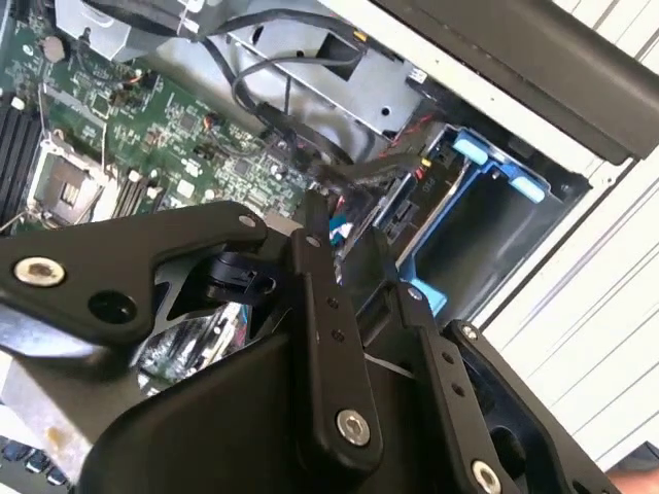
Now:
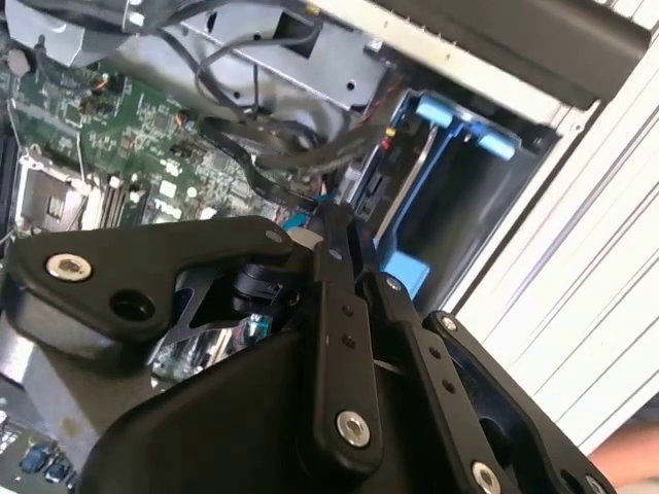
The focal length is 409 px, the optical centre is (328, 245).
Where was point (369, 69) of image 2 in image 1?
[406, 98]
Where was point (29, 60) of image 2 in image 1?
[65, 48]
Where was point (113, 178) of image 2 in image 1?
[133, 172]
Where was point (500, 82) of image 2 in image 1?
[540, 129]
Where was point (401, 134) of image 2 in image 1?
[437, 166]
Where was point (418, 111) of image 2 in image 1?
[455, 146]
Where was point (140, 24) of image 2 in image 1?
[195, 31]
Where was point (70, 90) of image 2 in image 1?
[101, 81]
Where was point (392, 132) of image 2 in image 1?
[429, 163]
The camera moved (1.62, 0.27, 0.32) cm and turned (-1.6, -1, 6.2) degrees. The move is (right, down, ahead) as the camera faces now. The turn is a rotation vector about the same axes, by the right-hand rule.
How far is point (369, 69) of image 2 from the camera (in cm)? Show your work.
In image 1: (406, 98)
Lens distortion: small
Corrected for the turn = (406, 98) rotated by (1.6, 1, -6.2) degrees = (397, 76)
Shift in x = 397 - 369 = 28 px
Pixels from centre = 397 - 328 = 69 px
Depth = (focal length * move right - pixels from centre * move ahead) / shift = (409 * 1.62 - 69 * 0.32) / 28 = (662.58 - 22.08) / 28 = 640.5 / 28 = 22.9 cm
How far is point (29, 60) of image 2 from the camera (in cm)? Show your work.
In image 1: (65, 48)
Lens distortion: small
Corrected for the turn = (65, 48) rotated by (1.6, 1, -6.2) degrees = (51, 66)
Shift in x = 51 - 29 = 22 px
Pixels from centre = 51 - 328 = -277 px
Depth = (focal length * move right - pixels from centre * move ahead) / shift = (409 * 1.62 - (-277) * 0.32) / 22 = (662.58 - (-88.64)) / 22 = 751.22 / 22 = 34.1 cm
